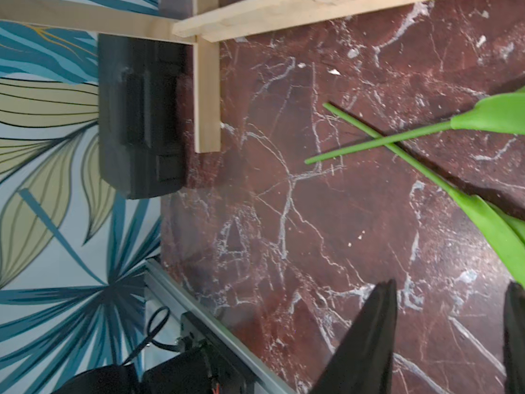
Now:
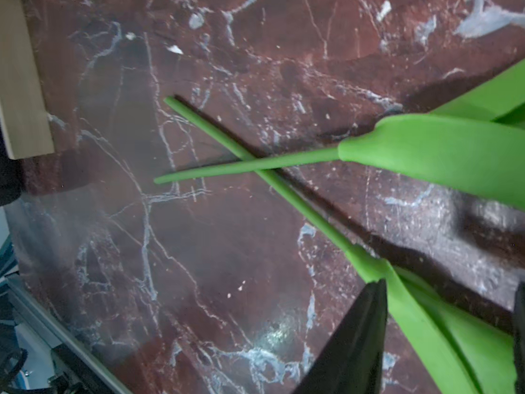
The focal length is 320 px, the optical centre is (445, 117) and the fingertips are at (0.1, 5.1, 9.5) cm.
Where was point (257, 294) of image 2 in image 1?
[373, 240]
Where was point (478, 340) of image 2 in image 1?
out of view
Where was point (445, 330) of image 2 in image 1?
[516, 233]
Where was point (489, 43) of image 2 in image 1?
out of view
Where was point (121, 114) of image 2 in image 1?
[283, 118]
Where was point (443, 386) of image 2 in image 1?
[514, 269]
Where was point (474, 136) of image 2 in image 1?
out of view
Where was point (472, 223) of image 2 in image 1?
out of view
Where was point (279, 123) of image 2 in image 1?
[404, 114]
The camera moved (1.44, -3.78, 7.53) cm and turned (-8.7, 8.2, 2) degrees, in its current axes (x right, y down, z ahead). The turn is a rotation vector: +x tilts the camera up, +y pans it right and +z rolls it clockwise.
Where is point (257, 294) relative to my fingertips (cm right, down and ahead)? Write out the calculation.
Match in image 1: (373, 240)
Lens distortion: small
With the camera's turn undone = (373, 240) rotated by (8.7, -8.2, -2) degrees = (331, 194)
Disparity in y = 194 - 294 = -100 px
Pixels from centre = 194 - 117 = 77 px
Depth = (focal length * move down - pixels from centre * move ahead) / disparity = (320 * (-3.78) - 77 * 7.53) / (-100) = (-1209.6 - 579.81) / (-100) = -1789.41 / (-100) = 17.9 cm
Right of the camera ~ -10.5 cm
Down from the camera ~ 9.3 cm
From the fingertips = (right, down, depth) - fingertips = (-10.5, 9.3, 17.9) - (0.1, 5.1, 9.5) = (-10.6, 4.2, 8.4) cm
If I closed now, would that point be between the fingertips? no
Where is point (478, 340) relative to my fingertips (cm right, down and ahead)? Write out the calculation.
Match in image 1: out of view, so can't triangulate
Depth ~ 10.7 cm
Right of the camera ~ 1.1 cm
Down from the camera ~ 7.0 cm
From the fingertips = (right, down, depth) - fingertips = (1.1, 7.0, 10.7) - (0.1, 5.1, 9.5) = (1.0, 1.9, 1.2) cm
If I closed now, would that point be between the fingertips? no
